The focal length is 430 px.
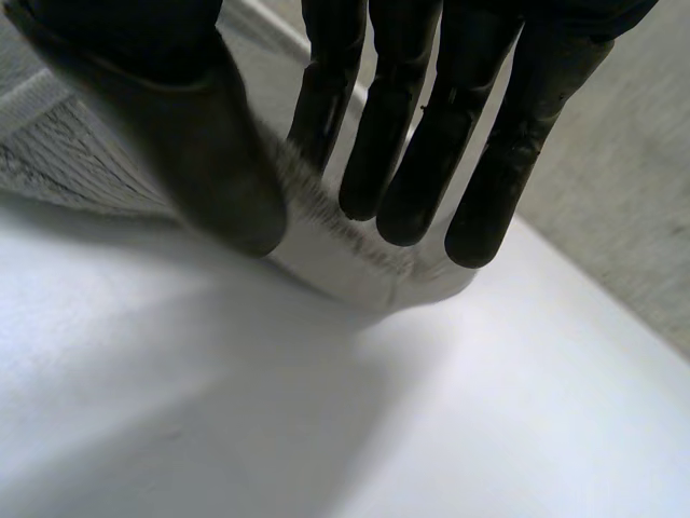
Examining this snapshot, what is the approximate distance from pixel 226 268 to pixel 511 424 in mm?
163

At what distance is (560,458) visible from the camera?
0.22 metres

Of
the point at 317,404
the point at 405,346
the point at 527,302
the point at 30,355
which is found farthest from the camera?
the point at 527,302

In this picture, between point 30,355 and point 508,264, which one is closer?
point 30,355

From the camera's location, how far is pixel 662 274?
505 millimetres

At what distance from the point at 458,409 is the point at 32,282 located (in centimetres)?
18.3

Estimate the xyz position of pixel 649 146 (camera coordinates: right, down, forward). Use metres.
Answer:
(0.361, -0.128, 0.492)

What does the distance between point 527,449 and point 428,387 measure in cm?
6.1

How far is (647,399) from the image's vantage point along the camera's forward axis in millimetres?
340

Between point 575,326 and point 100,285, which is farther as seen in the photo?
point 575,326

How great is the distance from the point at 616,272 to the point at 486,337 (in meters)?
0.36

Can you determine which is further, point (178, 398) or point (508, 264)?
point (508, 264)

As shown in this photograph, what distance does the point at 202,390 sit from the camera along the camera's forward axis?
0.464ft

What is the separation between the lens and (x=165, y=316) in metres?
0.15

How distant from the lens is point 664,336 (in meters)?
0.51

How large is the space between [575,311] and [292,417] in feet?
1.17

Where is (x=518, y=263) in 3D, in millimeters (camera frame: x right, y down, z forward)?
(179, 9, 429)

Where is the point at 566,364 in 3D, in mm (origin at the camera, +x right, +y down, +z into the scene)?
(163, 79, 305)

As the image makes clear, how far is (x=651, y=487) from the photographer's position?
24.6cm

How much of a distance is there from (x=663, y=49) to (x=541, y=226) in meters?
0.23

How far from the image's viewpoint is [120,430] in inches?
4.76

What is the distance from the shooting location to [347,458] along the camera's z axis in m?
0.15

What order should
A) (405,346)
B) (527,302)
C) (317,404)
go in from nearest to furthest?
(317,404), (405,346), (527,302)
